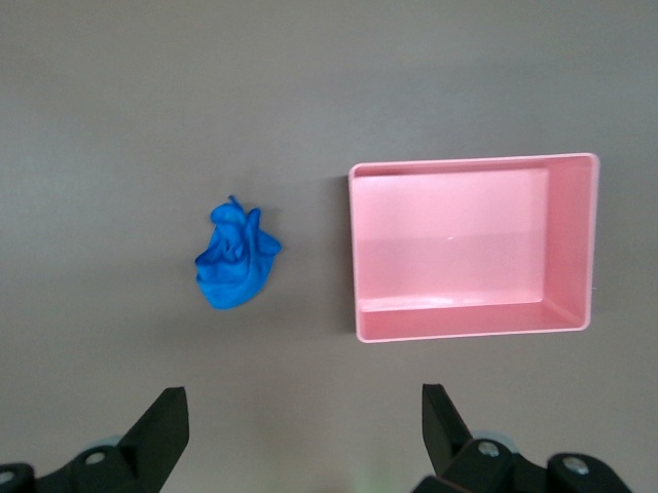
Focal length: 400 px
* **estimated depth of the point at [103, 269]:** 62.6 centimetres.
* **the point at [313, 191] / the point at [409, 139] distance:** 16.5 centimetres.
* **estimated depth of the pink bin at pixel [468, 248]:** 62.4 centimetres.
